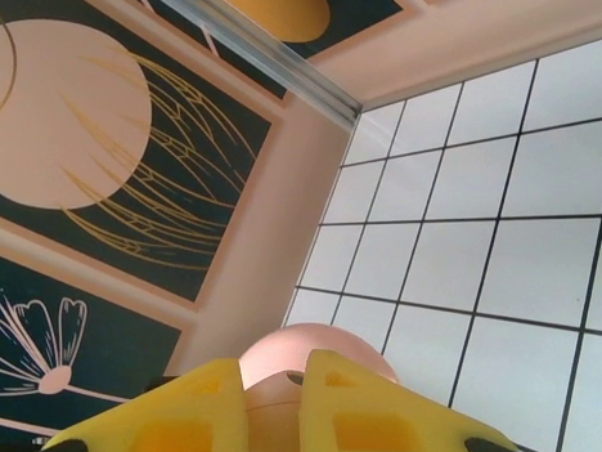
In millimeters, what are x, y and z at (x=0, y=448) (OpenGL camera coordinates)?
(-90, -67, -148)

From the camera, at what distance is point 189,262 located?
0.74m

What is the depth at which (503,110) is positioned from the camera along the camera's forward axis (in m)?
0.59

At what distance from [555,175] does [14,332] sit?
0.63 m

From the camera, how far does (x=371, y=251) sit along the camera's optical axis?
659 mm

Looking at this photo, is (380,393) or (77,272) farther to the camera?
(77,272)

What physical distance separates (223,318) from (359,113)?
0.41 meters

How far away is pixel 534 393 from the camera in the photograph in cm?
42.7

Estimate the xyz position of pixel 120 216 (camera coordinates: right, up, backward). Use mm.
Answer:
(-249, 12, -681)

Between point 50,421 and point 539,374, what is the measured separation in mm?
561

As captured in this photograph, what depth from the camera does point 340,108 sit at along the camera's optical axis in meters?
0.87

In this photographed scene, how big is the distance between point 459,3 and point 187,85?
38.6cm

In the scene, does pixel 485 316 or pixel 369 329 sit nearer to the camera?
pixel 485 316

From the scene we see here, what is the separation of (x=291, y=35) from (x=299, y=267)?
353 mm

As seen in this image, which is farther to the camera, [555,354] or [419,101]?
[419,101]

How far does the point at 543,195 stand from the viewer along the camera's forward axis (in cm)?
50.0

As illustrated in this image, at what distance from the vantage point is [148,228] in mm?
703

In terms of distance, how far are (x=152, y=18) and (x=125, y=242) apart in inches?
12.78

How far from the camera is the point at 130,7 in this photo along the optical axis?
2.257ft

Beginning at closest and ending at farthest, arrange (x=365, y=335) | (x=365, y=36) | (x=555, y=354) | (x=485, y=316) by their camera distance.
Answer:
(x=555, y=354), (x=485, y=316), (x=365, y=335), (x=365, y=36)

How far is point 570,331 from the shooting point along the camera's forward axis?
1.400 ft

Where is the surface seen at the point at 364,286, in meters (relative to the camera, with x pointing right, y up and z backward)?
(0.077, -0.074, -0.639)

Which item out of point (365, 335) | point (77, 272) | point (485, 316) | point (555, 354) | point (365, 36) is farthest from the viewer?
point (365, 36)
